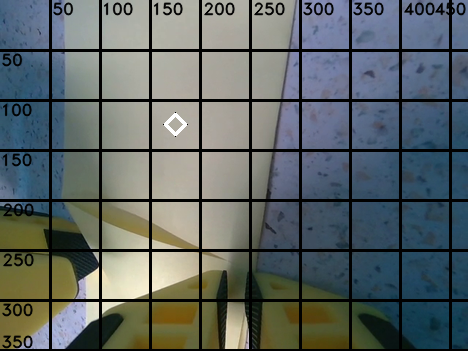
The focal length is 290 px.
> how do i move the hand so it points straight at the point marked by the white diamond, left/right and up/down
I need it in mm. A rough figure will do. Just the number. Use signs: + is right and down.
[-21, -46]
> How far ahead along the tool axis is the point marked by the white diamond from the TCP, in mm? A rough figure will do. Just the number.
26
